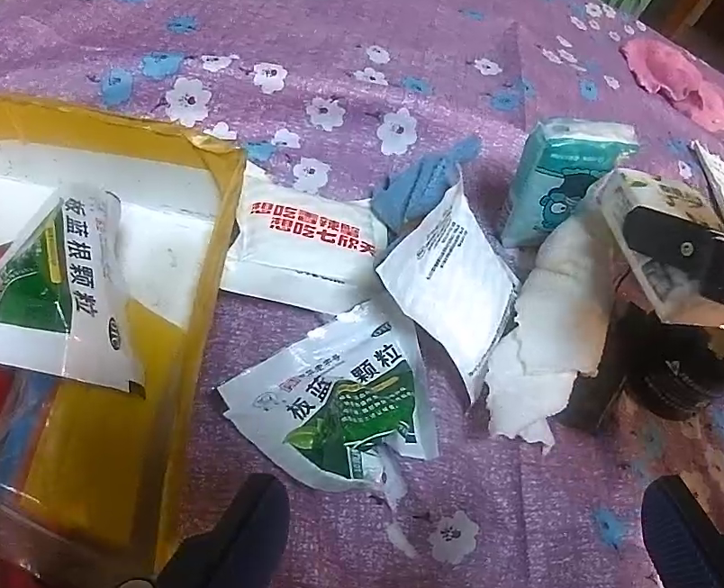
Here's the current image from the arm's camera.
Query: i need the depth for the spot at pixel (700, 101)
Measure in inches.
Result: About 18.6 inches.
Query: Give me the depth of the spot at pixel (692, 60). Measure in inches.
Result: Approximately 23.4 inches.
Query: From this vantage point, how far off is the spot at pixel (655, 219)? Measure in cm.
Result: 18.8 centimetres.
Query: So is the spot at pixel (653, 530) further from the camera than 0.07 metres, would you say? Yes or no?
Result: yes
